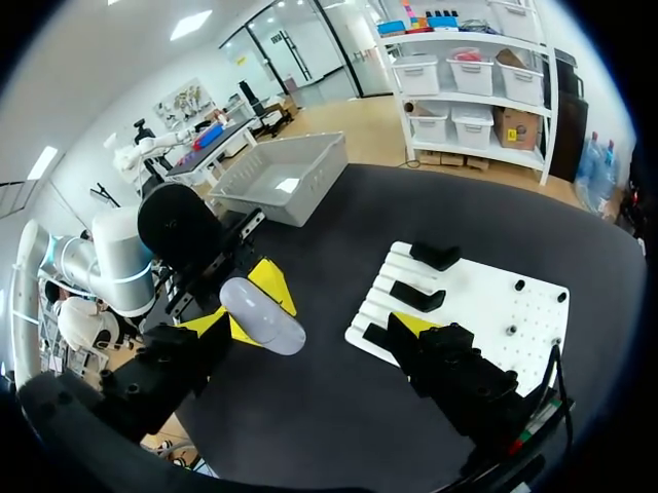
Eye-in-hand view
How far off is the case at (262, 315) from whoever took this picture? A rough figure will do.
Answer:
Estimated at 0.11 m.
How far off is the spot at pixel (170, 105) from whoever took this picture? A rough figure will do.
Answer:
Estimated at 2.83 m.
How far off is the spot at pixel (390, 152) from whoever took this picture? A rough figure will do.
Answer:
Estimated at 1.75 m.
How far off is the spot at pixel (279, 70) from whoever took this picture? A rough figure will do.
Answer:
Estimated at 3.24 m.
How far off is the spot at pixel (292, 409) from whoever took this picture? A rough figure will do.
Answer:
Estimated at 0.22 m.
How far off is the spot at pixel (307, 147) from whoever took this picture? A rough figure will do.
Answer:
Estimated at 0.54 m.
